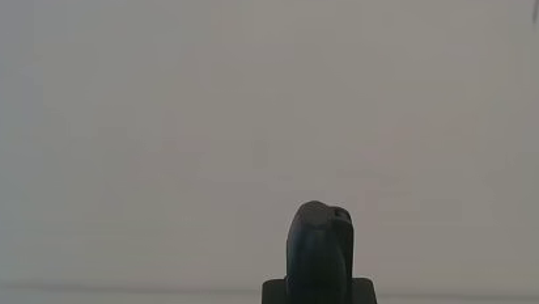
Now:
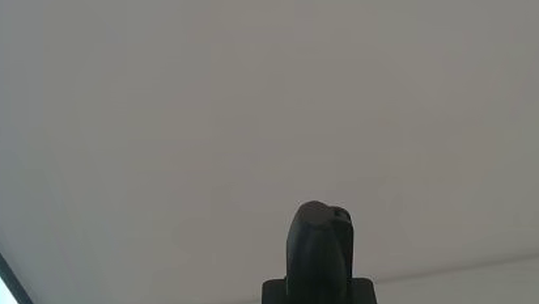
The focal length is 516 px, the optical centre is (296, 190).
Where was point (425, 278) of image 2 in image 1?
hidden
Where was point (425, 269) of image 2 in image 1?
hidden
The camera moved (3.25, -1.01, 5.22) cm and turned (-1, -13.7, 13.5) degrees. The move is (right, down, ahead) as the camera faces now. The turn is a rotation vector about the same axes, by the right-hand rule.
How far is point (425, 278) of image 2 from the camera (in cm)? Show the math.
Same point in image 1: hidden, so can't triangulate
Estimated depth ≈ 56.9 cm
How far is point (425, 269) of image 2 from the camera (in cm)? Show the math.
Same point in image 1: hidden, so can't triangulate
Estimated depth ≈ 58.4 cm
